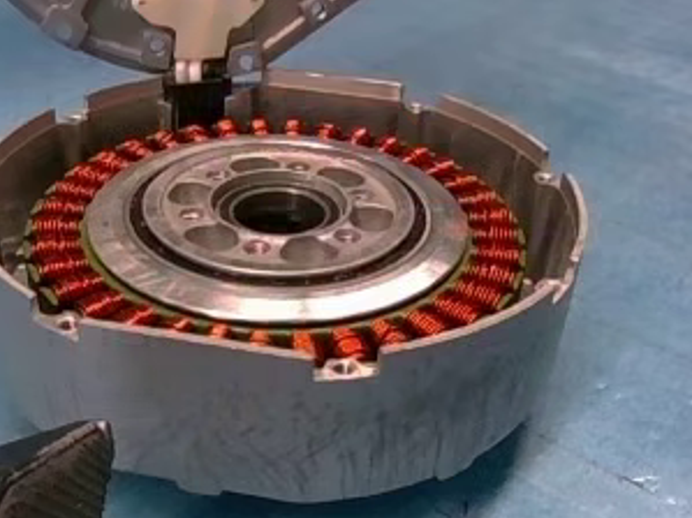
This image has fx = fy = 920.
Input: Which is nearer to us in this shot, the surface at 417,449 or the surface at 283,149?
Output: The surface at 417,449.
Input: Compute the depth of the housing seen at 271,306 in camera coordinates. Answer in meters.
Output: About 0.120 m.
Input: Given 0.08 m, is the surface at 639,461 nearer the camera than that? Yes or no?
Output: No.
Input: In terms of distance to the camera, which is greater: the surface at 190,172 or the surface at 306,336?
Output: The surface at 190,172.
